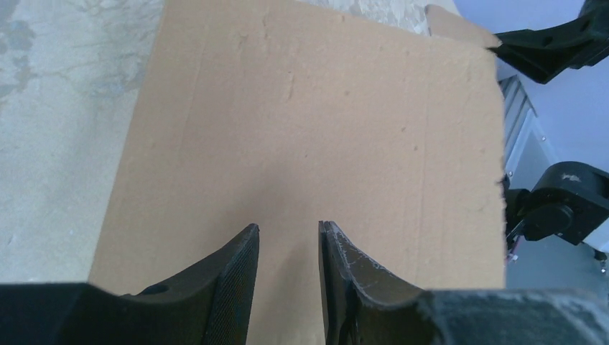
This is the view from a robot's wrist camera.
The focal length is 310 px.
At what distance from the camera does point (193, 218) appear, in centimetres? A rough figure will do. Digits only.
17
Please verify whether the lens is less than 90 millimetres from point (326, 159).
Nope
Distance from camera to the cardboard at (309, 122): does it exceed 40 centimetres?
Nope
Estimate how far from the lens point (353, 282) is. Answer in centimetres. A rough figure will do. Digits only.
8
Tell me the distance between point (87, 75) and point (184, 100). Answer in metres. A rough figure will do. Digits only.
0.09
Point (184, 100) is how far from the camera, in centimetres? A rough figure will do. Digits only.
18
